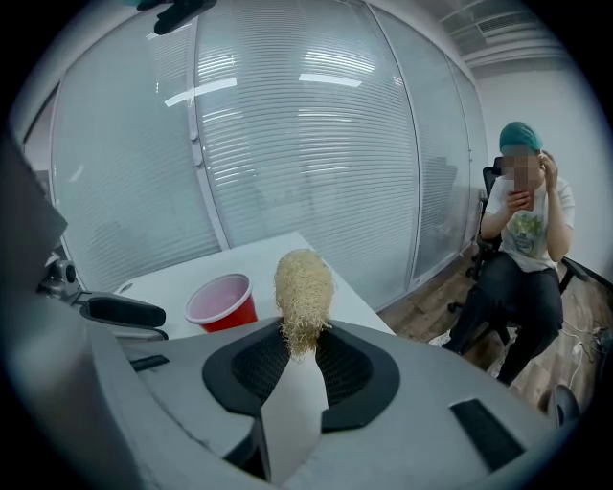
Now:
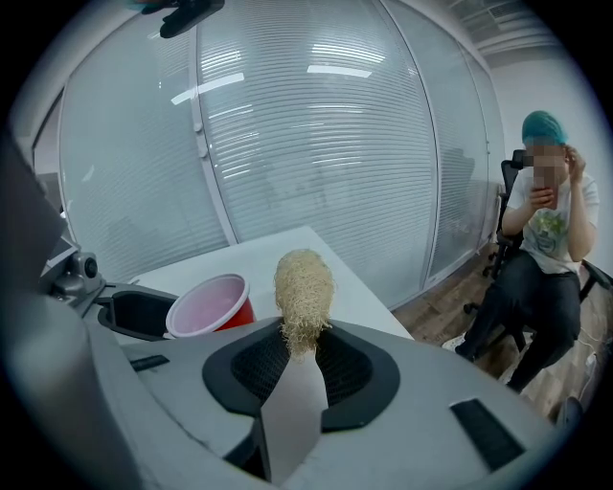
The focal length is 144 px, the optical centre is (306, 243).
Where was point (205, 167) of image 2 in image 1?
[199, 171]
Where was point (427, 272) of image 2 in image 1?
[411, 274]
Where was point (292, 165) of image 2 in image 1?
[283, 172]
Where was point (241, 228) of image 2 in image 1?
[233, 233]
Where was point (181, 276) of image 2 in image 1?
[174, 278]
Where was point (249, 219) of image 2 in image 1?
[240, 223]
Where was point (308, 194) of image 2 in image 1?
[298, 201]
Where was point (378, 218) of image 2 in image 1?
[364, 224]
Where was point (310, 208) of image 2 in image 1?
[299, 213]
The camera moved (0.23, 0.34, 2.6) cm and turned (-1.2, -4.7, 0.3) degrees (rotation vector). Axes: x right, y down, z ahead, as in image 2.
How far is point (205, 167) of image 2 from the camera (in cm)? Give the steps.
In image 1: (199, 171)
Lens distortion: too large to triangulate
Depth ≈ 38.1 cm
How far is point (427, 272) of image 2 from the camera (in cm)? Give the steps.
In image 1: (411, 274)
Lens distortion: too large to triangulate
Depth ≈ 83.3 cm
